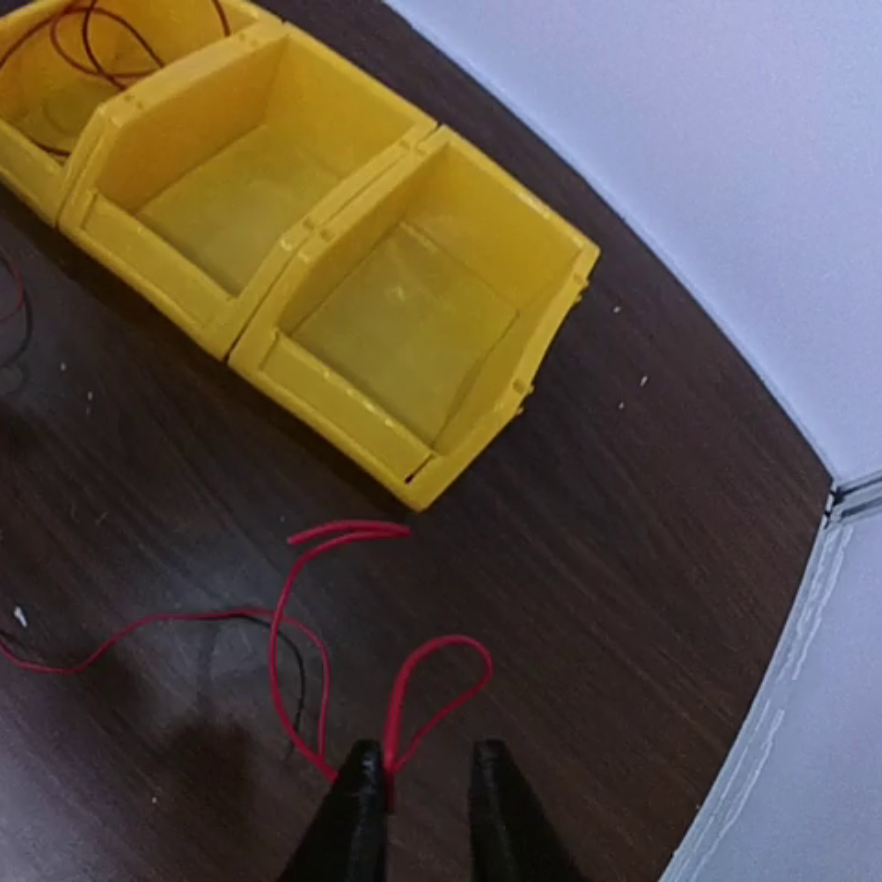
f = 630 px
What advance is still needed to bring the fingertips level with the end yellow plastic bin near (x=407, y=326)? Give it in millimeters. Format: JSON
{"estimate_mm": 298}
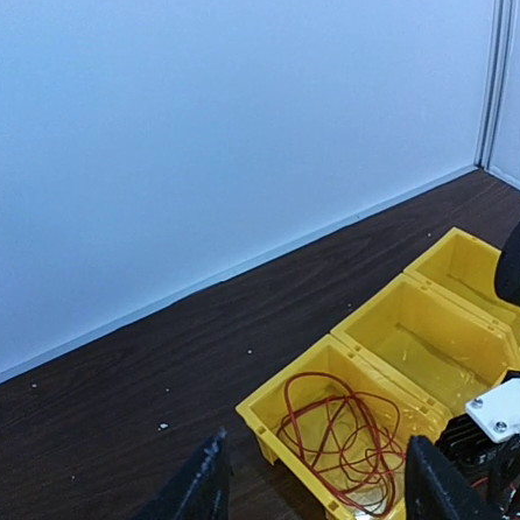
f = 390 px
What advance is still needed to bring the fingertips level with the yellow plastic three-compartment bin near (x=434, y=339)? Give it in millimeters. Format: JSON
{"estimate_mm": 299}
